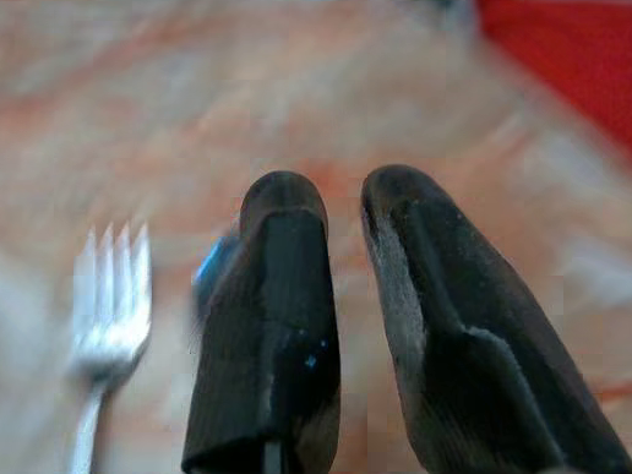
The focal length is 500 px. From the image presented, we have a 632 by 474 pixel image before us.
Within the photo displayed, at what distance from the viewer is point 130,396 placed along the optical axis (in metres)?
0.141

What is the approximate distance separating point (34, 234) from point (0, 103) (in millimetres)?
114

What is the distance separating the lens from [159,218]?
195 mm

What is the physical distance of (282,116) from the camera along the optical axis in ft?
0.840

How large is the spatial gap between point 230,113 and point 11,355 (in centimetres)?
15.6

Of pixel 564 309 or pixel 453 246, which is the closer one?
pixel 453 246

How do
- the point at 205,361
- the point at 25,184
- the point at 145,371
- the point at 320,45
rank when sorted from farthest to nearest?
the point at 320,45 > the point at 25,184 > the point at 145,371 > the point at 205,361

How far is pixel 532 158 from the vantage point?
246 millimetres

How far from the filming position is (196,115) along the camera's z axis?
25.3 centimetres

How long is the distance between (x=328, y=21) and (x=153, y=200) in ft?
0.725

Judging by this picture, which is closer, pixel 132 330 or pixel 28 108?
pixel 132 330

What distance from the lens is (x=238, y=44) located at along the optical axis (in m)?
0.317

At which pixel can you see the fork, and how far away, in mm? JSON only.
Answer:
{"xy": [104, 327], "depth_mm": 157}

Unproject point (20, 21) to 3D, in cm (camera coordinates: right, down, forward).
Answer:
(-20.8, -15.1, 32.6)

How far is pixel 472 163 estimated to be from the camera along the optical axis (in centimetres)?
23.8

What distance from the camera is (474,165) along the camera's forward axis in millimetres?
237

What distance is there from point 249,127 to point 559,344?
0.204m

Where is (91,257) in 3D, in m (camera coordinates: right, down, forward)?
(-0.083, 0.008, 0.177)
